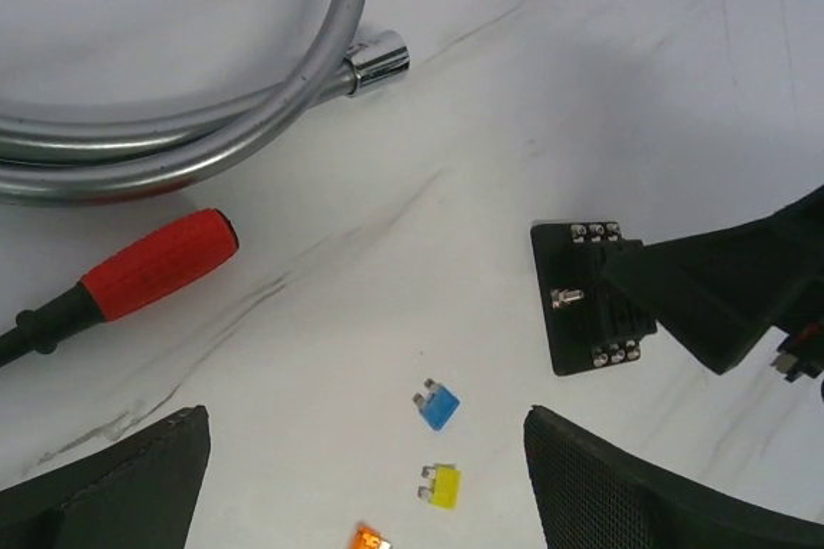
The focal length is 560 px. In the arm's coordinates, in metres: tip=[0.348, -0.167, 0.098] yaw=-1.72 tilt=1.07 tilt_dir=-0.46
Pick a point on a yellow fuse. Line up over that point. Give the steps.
Yellow fuse: at (440, 493)
Going straight down, the gripper lands at: (243, 412)
Offset right in the picture ≈ 0.095 m
Offset up in the picture ≈ -0.038 m
Picture right, in the arm's axes = (cos(yaw), sin(yaw)) = (cos(-1.72), sin(-1.72)) = (-0.149, -0.989)
Picture up, in the arm's axes = (-sin(yaw), cos(yaw)) = (0.989, -0.149)
Move = offset right × picture right + offset up × picture up = 0.095 × (-0.149, -0.989) + (-0.038) × (0.989, -0.149) = (-0.052, -0.088) m
New position = tip + move = (0.348, -0.167) + (-0.052, -0.088) = (0.296, -0.255) m
Length of the move = √((-0.052)² + (-0.088)²) = 0.102 m
Lined up before moving (within 0.02 m)? 0.102 ≥ 0.02, so no
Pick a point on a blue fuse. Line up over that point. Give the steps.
Blue fuse: at (437, 407)
Going straight down, the gripper lands at: (243, 412)
Offset right in the picture ≈ 0.094 m
Offset up in the picture ≈ 0.002 m
Picture right, in the arm's axes = (cos(yaw), sin(yaw)) = (cos(-1.72), sin(-1.72)) = (-0.149, -0.989)
Picture up, in the arm's axes = (-sin(yaw), cos(yaw)) = (0.989, -0.149)
Move = offset right × picture right + offset up × picture up = 0.094 × (-0.149, -0.989) + 0.002 × (0.989, -0.149) = (-0.012, -0.093) m
New position = tip + move = (0.348, -0.167) + (-0.012, -0.093) = (0.336, -0.260) m
Length of the move = √((-0.012)² + (-0.093)²) = 0.094 m
Lined up before moving (within 0.02 m)? 0.094 ≥ 0.02, so no
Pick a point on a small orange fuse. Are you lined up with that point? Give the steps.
Small orange fuse: at (367, 545)
Going straight down, the gripper lands at: (243, 412)
Offset right in the picture ≈ 0.056 m
Offset up in the picture ≈ -0.058 m
Picture right, in the arm's axes = (cos(yaw), sin(yaw)) = (cos(-1.72), sin(-1.72)) = (-0.149, -0.989)
Picture up, in the arm's axes = (-sin(yaw), cos(yaw)) = (0.989, -0.149)
Move = offset right × picture right + offset up × picture up = 0.056 × (-0.149, -0.989) + (-0.058) × (0.989, -0.149) = (-0.066, -0.047) m
New position = tip + move = (0.348, -0.167) + (-0.066, -0.047) = (0.282, -0.214) m
Length of the move = √((-0.066)² + (-0.047)²) = 0.081 m
Lined up (within 0.02 m)? 0.081 ≥ 0.02, so no
